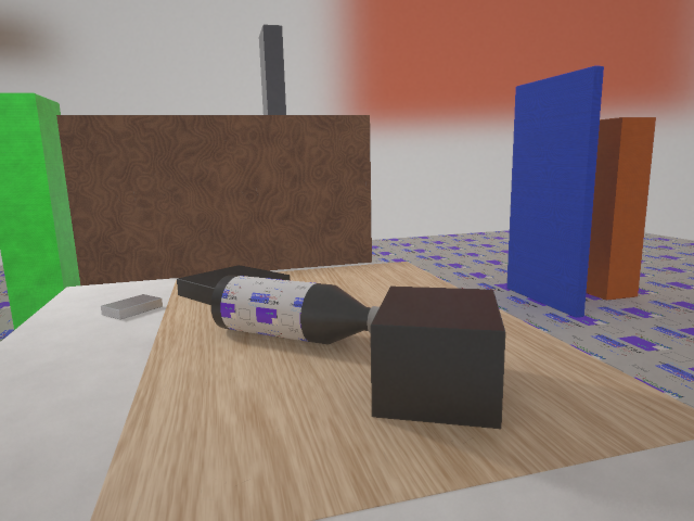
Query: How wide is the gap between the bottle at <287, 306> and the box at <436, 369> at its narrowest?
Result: About 1.6 centimetres.
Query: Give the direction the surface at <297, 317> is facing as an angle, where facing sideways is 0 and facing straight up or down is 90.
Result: About 7 deg.
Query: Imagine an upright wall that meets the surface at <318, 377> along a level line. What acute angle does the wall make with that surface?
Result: About 90 deg.
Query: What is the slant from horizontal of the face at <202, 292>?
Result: About 89 deg.
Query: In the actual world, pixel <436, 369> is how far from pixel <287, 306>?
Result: About 21.3 centimetres.
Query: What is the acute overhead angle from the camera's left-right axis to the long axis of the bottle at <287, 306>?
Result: About 25 deg.
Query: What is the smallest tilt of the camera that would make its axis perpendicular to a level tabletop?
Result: About 78 deg.
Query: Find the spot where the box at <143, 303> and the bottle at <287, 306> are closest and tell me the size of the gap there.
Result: About 15.6 centimetres.
